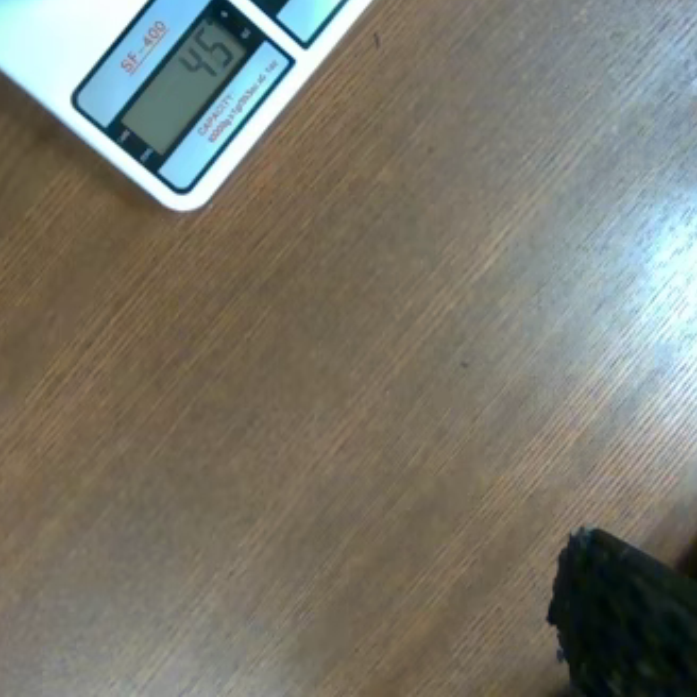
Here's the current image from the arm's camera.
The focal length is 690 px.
The scale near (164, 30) sits on which side of the fingers, left or right?
(1) right (2) left
2
Given the wrist camera frame, should the end effector be moved up or down to point directly at the scale?
(1) up (2) down
1
if the hand moves 0.13 m straight ahead, does it still fall short of the scale
(1) No (2) Yes
2
